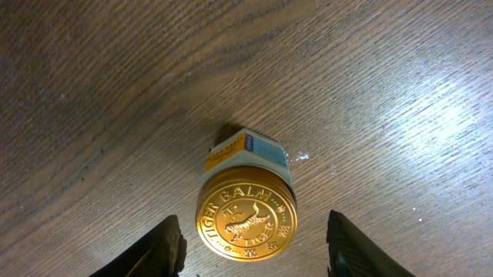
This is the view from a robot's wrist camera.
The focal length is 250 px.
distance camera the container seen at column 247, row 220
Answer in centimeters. The depth is 9.2 cm.
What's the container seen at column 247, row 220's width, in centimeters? Somewhere near 3.5 cm.
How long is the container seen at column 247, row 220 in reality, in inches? 2.3 in, roughly.
